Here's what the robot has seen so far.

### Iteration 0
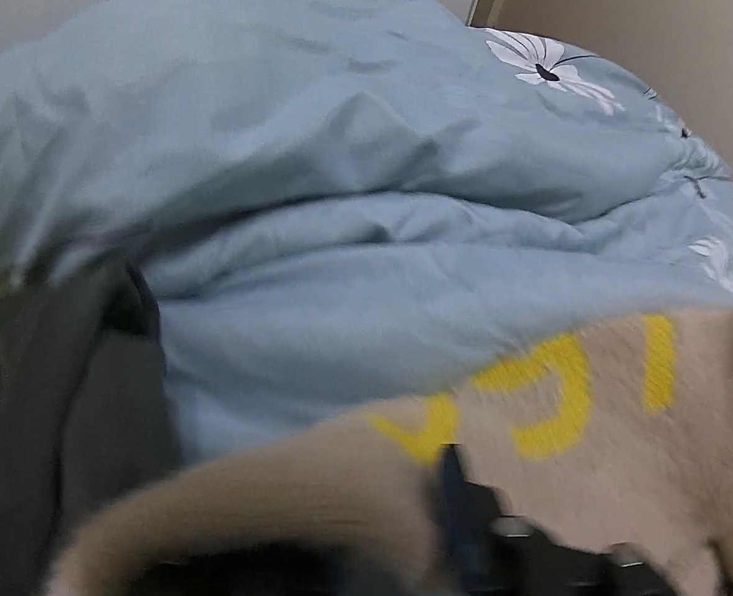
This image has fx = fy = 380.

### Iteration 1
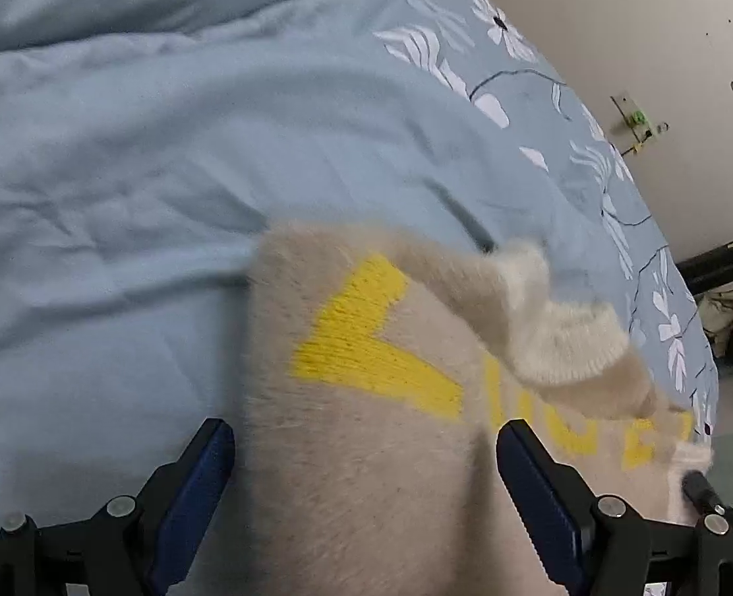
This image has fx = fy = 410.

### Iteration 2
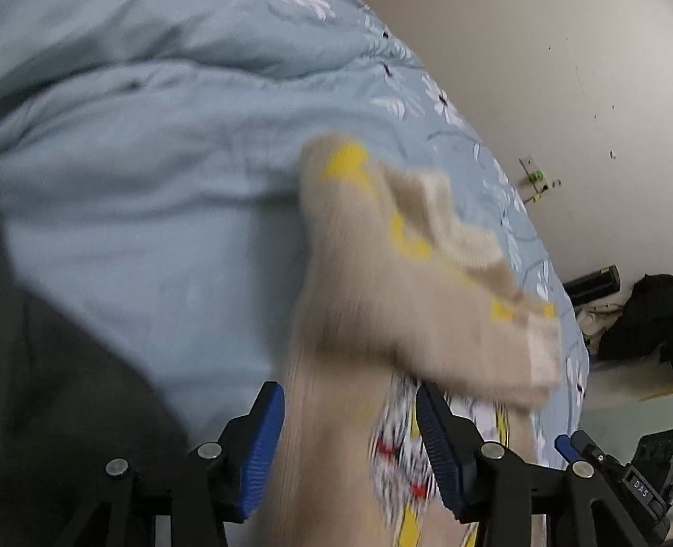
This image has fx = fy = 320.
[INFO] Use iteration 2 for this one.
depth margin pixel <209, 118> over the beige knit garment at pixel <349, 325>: 1.4 inches
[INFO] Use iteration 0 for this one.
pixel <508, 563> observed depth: 2.5 inches
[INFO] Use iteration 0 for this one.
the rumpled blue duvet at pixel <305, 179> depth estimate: 8.0 inches
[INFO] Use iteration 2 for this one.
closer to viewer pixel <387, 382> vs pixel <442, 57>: pixel <387, 382>
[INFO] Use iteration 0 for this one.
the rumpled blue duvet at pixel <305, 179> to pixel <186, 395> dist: 5.2 inches
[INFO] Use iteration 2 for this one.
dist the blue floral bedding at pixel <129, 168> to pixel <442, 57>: 75.6 inches
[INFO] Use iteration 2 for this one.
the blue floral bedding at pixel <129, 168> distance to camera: 6.3 inches
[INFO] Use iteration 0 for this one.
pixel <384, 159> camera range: 8.6 inches
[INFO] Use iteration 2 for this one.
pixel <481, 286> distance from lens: 10.6 inches
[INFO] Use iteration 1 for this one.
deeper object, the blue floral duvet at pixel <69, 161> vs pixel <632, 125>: pixel <632, 125>
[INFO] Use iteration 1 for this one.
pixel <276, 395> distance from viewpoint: 3.8 inches
